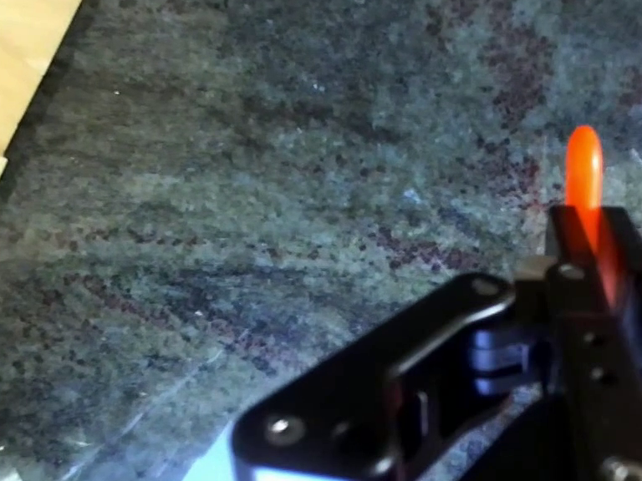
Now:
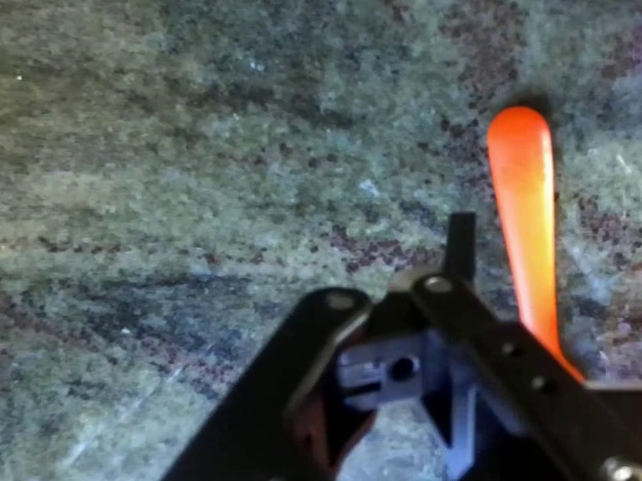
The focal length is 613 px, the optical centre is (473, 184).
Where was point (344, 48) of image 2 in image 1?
[395, 74]
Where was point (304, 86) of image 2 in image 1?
[359, 105]
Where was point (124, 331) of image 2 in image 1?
[197, 313]
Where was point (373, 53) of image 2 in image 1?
[420, 78]
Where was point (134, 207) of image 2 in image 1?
[209, 206]
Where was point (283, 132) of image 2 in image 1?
[340, 145]
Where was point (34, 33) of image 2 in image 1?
[131, 55]
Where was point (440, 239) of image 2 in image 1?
[473, 242]
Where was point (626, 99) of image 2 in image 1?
[641, 124]
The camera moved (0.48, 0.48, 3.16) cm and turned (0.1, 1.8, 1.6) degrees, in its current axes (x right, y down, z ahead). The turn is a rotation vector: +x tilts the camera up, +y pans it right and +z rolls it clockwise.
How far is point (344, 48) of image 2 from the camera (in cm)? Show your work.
Match in image 1: (395, 74)
Lens distortion: small
Without the rotation = (395, 74) rotated by (-0.1, -1.8, -1.6) degrees = (372, 77)
Shift in y = 77 - 48 = 29 px
Pixels from centre = 77 - 184 = -107 px
Depth = (focal length * move down - pixels from centre * move ahead) / shift = (613 * 0.48 - (-107) * 3.16) / 29 = (294.24 - (-338.12)) / 29 = 632.36 / 29 = 21.8 cm
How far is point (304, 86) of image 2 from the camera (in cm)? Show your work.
Match in image 1: (359, 105)
Lens distortion: small
Without the rotation = (359, 105) rotated by (-0.1, -1.8, -1.6) degrees = (337, 109)
Shift in x = 337 - 304 = 33 px
Pixels from centre = 337 - 473 = -136 px
Depth = (focal length * move right - pixels from centre * move ahead) / shift = (613 * 0.48 - (-136) * 3.16) / 33 = (294.24 - (-429.76)) / 33 = 724 / 33 = 21.9 cm
